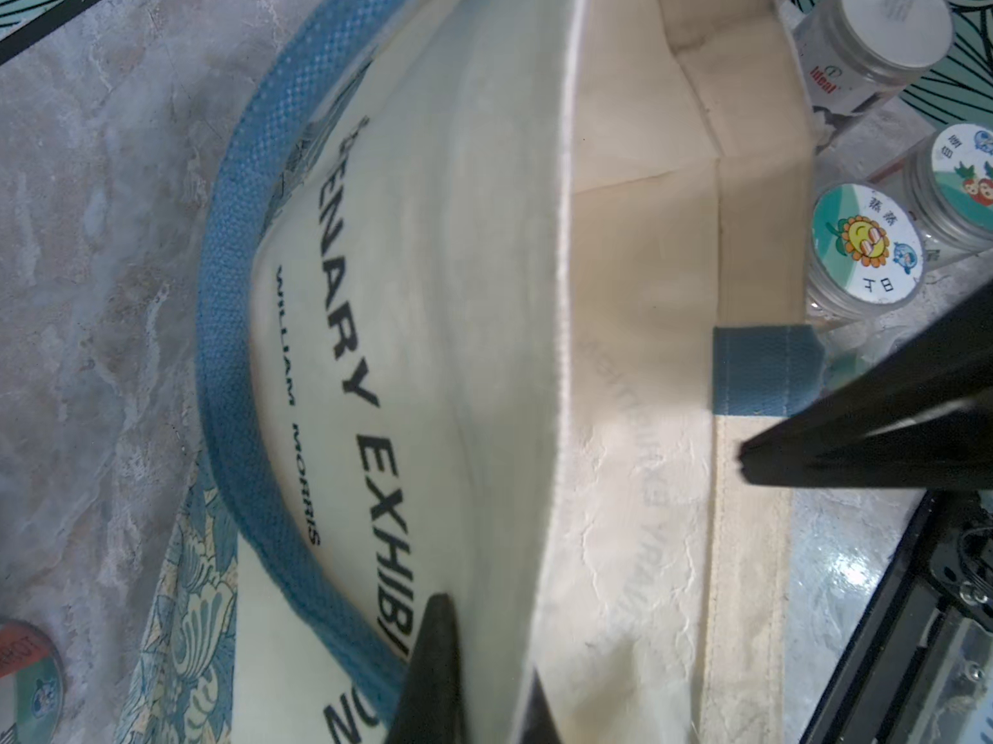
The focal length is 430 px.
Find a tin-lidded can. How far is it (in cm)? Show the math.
Pixel: (866, 259)
Edge pixels: (866, 185), (866, 318)
Size in pixels = 318 - 185 = 133 px
True size ≈ 8.0 cm
Depth = focal length * true size / size in pixels = 430 * 8.0 / 133 = 25.9 cm
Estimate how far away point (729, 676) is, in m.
0.257
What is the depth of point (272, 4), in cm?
34.3
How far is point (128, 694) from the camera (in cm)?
24.7
